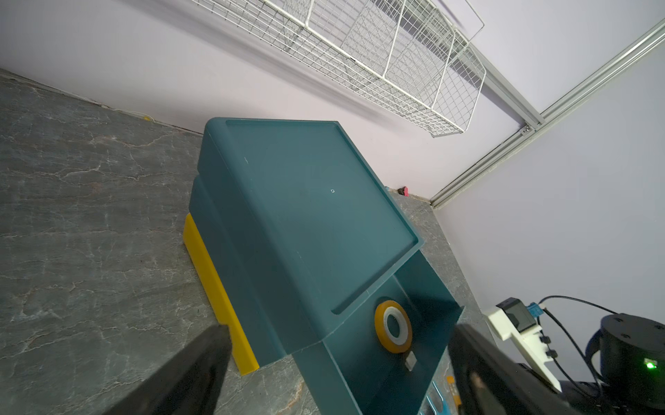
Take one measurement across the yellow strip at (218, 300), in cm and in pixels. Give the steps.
Real size: about 19.8 cm
Edges: (185, 222), (250, 372)
Size in the image = sqrt((250 - 185)^2 + (372 - 222)^2) = 163 px
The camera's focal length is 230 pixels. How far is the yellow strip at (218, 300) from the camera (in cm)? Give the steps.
Distance from the camera = focal length * real size / size in the image = 230 * 19.8 / 163 = 27.9 cm
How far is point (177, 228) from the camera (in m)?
0.362
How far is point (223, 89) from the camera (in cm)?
44.7
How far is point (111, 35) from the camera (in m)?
0.349
